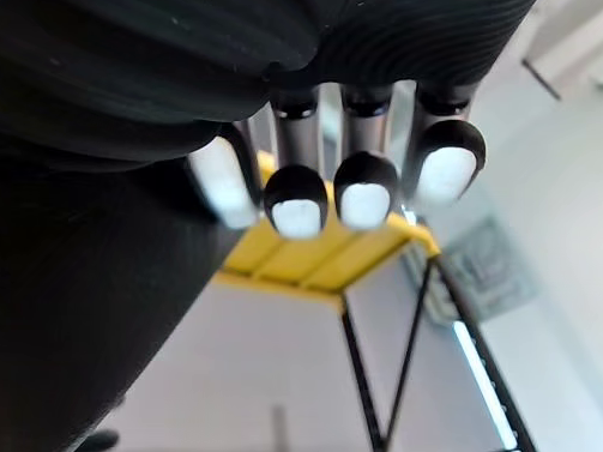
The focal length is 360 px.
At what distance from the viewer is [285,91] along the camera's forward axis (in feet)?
0.354

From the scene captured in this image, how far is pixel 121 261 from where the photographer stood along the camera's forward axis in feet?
0.277

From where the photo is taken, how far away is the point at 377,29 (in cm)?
7.2

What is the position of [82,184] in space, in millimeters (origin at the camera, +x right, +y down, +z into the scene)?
(-46, -9, 78)

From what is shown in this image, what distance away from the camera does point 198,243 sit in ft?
0.327

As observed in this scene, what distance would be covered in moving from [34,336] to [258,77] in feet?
0.210

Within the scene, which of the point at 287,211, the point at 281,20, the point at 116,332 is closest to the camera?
the point at 281,20

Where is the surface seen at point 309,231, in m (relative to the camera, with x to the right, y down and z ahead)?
(0.003, 0.002, 0.119)

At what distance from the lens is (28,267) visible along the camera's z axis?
0.236ft

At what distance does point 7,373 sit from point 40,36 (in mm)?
59

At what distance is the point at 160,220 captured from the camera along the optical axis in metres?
0.090

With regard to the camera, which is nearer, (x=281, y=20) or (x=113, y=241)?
(x=281, y=20)

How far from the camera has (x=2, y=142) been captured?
2.55 inches

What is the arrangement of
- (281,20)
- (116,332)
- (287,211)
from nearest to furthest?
(281,20) < (116,332) < (287,211)

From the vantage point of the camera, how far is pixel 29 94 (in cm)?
5.3

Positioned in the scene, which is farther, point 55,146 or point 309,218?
point 309,218

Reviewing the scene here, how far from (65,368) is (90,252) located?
0.024 m

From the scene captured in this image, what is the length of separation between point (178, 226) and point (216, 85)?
0.045m

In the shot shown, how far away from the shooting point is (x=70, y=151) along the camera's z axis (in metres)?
0.066

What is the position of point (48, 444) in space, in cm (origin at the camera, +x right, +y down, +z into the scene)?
(-4.7, 4.1, 6.9)

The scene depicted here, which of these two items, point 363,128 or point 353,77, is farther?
point 363,128
